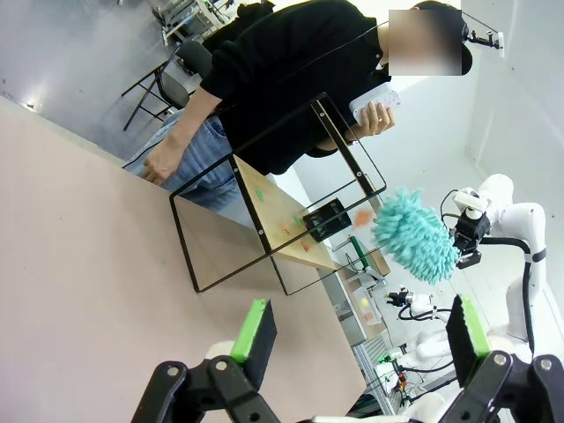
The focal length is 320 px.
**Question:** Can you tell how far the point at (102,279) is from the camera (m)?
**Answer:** From where the picture was taken, the point at (102,279) is about 0.428 m away.

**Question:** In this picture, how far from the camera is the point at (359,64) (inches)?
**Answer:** Measured from the camera, the point at (359,64) is 27.9 in away.

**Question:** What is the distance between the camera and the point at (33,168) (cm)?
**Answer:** The point at (33,168) sits 37.7 cm from the camera.

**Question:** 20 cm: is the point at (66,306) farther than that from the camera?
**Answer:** yep

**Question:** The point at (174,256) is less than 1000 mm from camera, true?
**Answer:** yep

